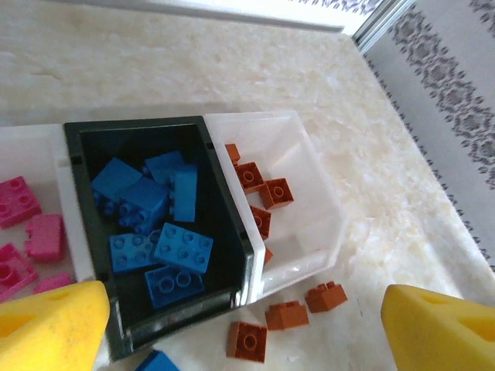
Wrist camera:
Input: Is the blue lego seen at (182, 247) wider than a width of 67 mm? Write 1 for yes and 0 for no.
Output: 0
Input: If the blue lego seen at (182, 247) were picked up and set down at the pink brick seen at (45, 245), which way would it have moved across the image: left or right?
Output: left
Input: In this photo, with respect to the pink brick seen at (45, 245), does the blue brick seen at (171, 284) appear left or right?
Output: right
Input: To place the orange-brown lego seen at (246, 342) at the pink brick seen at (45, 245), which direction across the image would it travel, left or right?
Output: left
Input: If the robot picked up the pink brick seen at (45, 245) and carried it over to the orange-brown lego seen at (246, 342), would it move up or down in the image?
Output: down
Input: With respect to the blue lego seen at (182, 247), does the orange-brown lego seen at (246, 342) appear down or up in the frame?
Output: down
